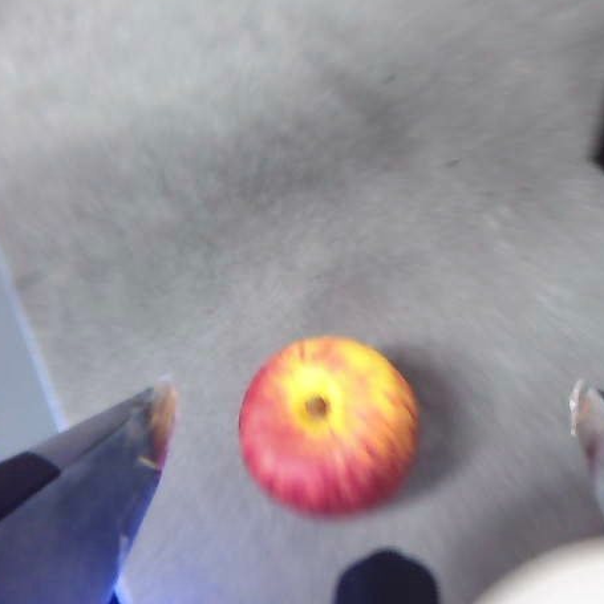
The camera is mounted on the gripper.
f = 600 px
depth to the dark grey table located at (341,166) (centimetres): 35.4
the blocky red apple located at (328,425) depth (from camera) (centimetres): 22.3
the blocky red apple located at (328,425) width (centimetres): 7.0
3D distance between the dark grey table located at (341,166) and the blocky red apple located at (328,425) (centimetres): 17.9
